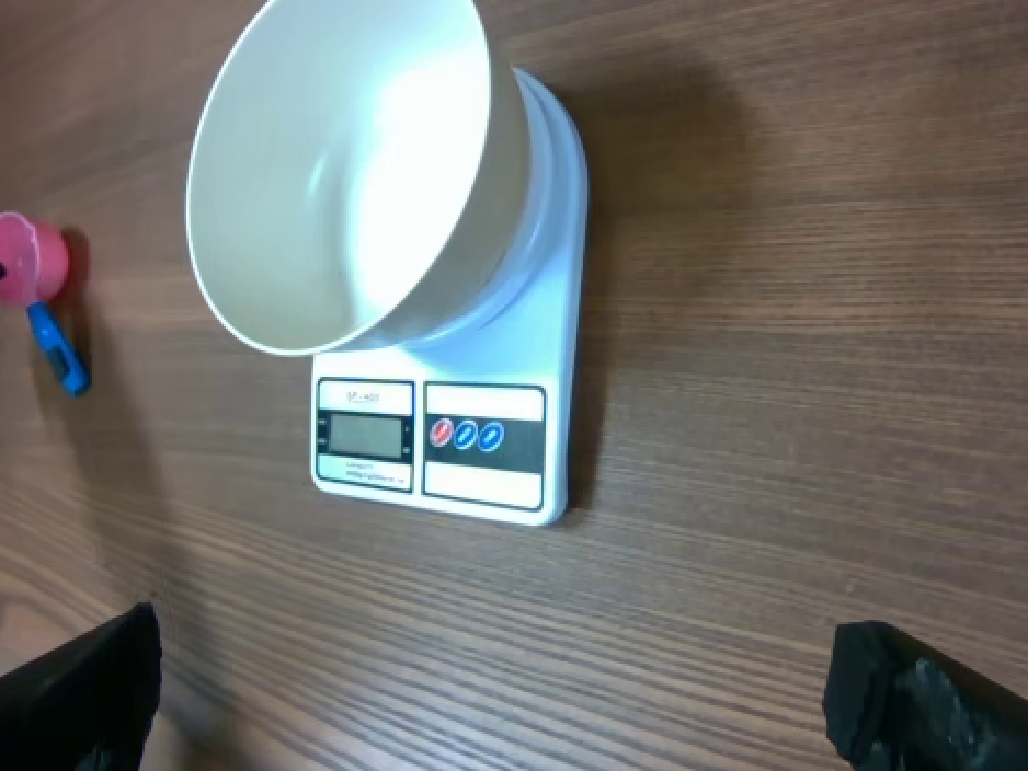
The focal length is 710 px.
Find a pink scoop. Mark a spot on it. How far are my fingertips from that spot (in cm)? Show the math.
Where the fingertips would meet: at (504, 653), depth ≈ 9.5 cm
Pink scoop: at (23, 242), depth ≈ 57.0 cm
Ahead = object depth − fingertip depth = 57.0 − 9.5 = 47.5 cm
Right of the fingertips ≈ -39.1 cm
Down from the fingertips ≈ -15.7 cm
Distance = √(ahead² + right² + down²) = √(47.5² + (-39.1)² + (-15.7)²) = 63.5 cm
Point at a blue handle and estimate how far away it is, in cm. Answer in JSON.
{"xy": [71, 375], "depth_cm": 54.5}
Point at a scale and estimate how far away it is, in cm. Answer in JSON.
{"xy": [441, 408], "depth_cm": 34.0}
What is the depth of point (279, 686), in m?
0.41
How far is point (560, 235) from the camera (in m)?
0.31
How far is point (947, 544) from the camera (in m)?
0.24
